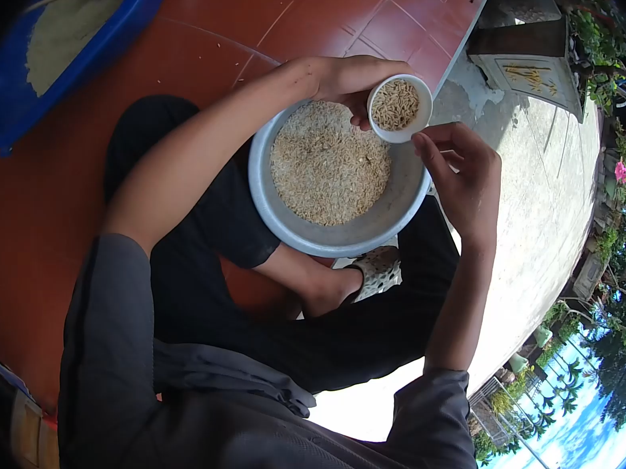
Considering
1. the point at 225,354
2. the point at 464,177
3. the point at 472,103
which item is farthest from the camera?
the point at 472,103

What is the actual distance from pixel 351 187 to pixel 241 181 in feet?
0.638

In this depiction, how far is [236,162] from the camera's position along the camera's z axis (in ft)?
0.968

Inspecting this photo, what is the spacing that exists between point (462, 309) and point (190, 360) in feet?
1.341

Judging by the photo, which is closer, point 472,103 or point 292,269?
point 292,269

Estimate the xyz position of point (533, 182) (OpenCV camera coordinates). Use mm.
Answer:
(1470, -364, 1120)

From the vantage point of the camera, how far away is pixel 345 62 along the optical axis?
0.661 feet

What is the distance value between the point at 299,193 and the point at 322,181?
44 mm

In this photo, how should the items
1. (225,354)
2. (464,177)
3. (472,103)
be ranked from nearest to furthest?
1. (464,177)
2. (225,354)
3. (472,103)

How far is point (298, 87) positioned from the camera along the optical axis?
8.69 inches

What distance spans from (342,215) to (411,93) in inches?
9.94

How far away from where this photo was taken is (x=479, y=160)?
18.8cm

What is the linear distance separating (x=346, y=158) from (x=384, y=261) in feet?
0.997

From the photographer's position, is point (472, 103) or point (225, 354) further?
point (472, 103)

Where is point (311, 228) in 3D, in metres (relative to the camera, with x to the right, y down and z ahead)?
(-0.003, -0.011, 0.423)

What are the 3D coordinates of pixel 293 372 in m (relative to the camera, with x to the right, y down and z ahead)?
(-0.039, 0.260, 0.411)

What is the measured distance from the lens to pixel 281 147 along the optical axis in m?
0.358

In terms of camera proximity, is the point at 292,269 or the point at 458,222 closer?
the point at 458,222

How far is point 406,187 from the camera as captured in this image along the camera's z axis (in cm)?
41.7

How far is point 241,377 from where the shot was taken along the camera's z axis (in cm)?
34.7

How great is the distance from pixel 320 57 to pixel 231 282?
40.1cm

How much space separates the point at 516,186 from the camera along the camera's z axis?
1061 millimetres

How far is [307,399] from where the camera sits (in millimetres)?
413
